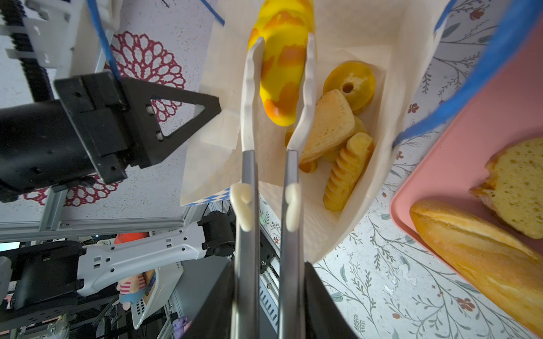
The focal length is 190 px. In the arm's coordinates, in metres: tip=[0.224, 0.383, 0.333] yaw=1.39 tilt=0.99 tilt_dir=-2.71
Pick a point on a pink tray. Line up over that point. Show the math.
Pink tray: pixel (461, 153)
Where the gripper would land: (389, 237)
Gap right in the image ~ 0.111 m
Gap up in the image ~ 0.114 m
Image right, in the arm's axes = (cos(yaw), sin(yaw)) = (cos(1.39), sin(1.39)) = (0.180, 0.984)
Image up, in the arm's axes = (-sin(yaw), cos(yaw)) = (-0.984, 0.180)
Move = gap right * image right + gap up * image up = 0.111 * (0.180, 0.984) + 0.114 * (-0.984, 0.180) = (-0.092, 0.130) m
New position = tip + move = (0.224, 0.383) + (-0.092, 0.130) = (0.132, 0.513) m
Distance to move = sqrt((-0.092)**2 + 0.130**2) = 0.159 m
Lined up before the move (within 0.02 m)? 0.159 >= 0.02, so no
